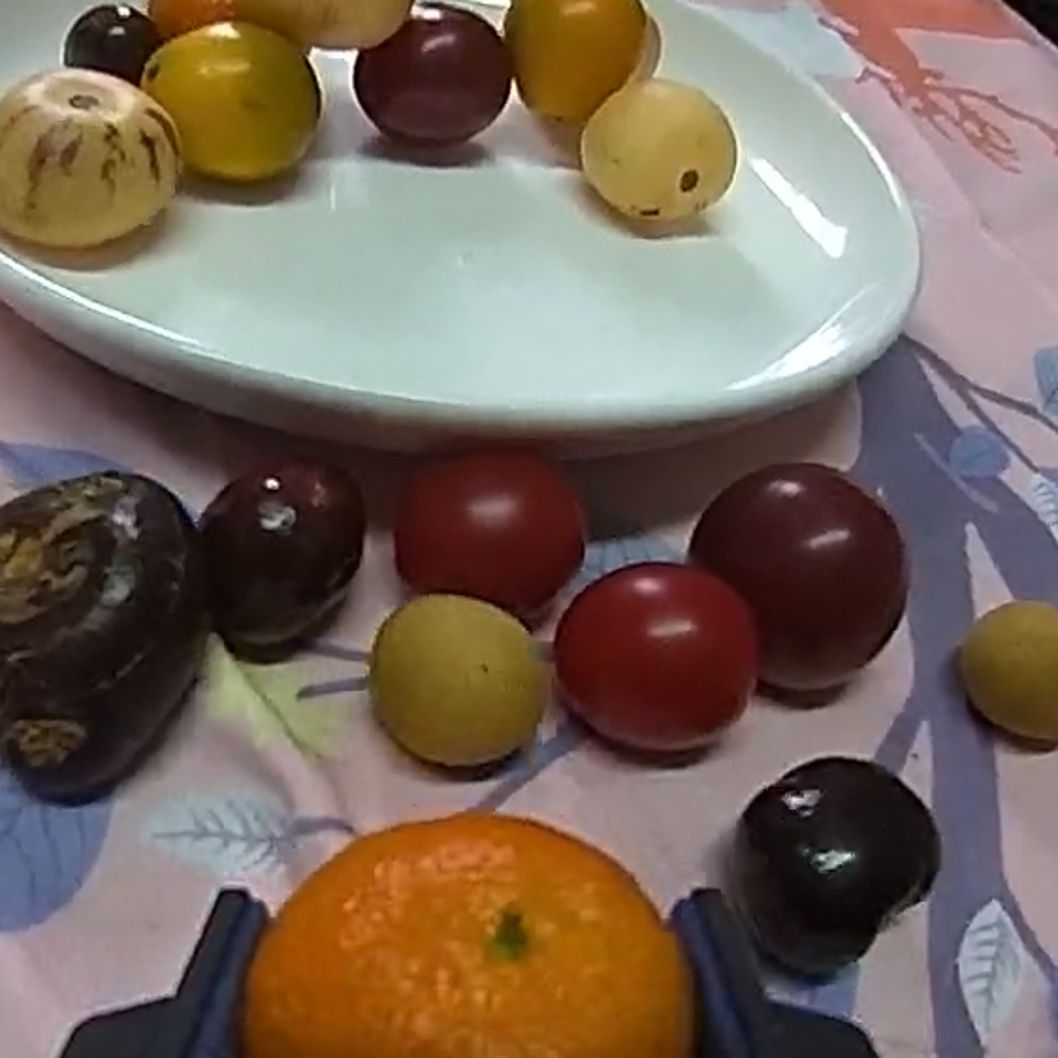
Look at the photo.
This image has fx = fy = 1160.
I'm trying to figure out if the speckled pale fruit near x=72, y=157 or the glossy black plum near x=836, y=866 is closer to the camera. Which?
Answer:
The glossy black plum.
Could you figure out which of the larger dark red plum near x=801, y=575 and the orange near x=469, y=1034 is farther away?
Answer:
The larger dark red plum.
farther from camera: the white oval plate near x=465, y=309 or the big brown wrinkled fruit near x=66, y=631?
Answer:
The white oval plate.
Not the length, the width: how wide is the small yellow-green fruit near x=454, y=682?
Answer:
About 2.7 centimeters.
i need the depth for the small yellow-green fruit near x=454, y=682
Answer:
About 17.0 centimeters.
